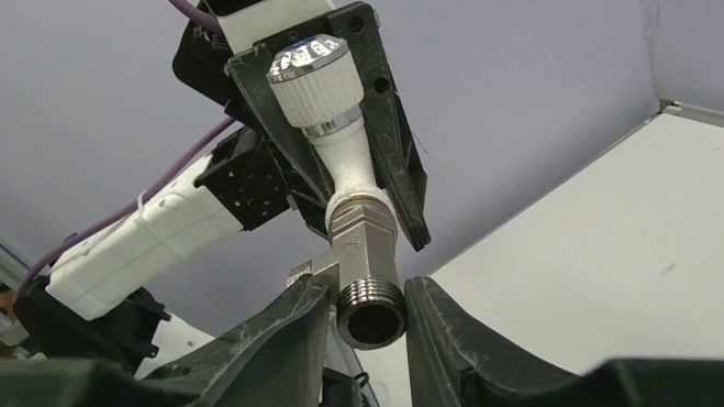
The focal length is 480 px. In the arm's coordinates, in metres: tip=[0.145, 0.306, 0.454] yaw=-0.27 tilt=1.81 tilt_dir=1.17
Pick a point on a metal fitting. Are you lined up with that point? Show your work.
Metal fitting: pixel (358, 261)
Going straight down, the gripper lands at: (365, 284)
Offset right in the picture ~ 0.002 m
Offset up in the picture ~ 0.001 m
Picture right, in the arm's axes = (cos(yaw), sin(yaw)) = (cos(-0.27), sin(-0.27)) = (0.964, -0.267)
Picture up, in the arm's axes = (-sin(yaw), cos(yaw)) = (0.267, 0.964)
Move = offset right * picture right + offset up * picture up = 0.002 * (0.964, -0.267) + 0.001 * (0.267, 0.964) = (0.002, 0.000) m
Target = tip + move = (0.145, 0.306) + (0.002, 0.000) = (0.147, 0.306) m
Distance to move = sqrt(0.002**2 + 0.000**2) = 0.002 m
Lined up (within 0.02 m)? 0.002 < 0.02, so yes
